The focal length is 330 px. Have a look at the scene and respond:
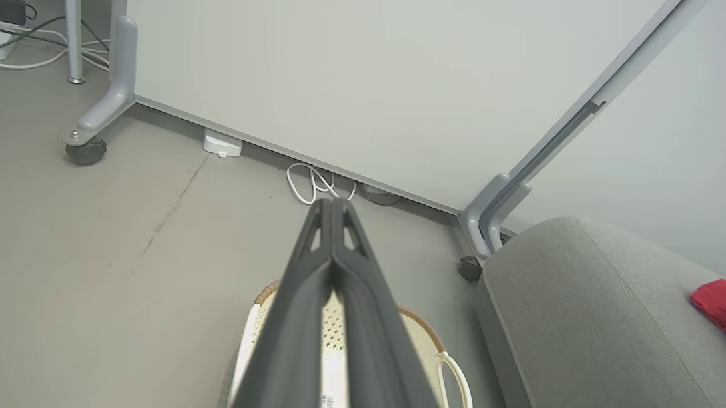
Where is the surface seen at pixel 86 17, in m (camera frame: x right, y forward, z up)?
(-0.964, 1.000, 0.650)

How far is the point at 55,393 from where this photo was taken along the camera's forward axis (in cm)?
37.1

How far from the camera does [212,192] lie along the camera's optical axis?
27.76 inches

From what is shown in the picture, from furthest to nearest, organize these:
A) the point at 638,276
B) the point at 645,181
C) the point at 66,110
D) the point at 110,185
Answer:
the point at 645,181 → the point at 66,110 → the point at 110,185 → the point at 638,276

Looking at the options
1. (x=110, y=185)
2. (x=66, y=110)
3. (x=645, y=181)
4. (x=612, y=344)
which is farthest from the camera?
(x=645, y=181)

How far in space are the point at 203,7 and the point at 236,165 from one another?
1.172ft

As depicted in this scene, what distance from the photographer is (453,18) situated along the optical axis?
632 mm

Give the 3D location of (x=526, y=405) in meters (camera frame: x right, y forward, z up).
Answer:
(0.265, 0.551, -0.326)

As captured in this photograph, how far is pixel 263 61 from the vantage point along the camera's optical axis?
0.664 meters

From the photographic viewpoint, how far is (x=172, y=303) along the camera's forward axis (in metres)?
0.510

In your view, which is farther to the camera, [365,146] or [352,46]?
[365,146]

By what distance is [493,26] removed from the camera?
0.645m

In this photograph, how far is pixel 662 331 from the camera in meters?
0.448

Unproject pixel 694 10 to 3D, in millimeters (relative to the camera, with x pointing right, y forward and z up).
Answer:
(671, 633, 389)

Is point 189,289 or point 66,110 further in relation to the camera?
point 66,110

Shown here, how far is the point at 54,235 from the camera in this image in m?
0.488

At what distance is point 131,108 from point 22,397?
655 mm

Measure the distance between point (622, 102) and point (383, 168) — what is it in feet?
1.900

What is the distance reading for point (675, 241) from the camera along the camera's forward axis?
1.089 metres

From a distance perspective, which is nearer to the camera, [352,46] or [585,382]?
[585,382]

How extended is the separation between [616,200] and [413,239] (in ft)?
1.994

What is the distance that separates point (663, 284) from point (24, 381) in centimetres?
89.2

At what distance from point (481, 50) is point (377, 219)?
0.479 meters
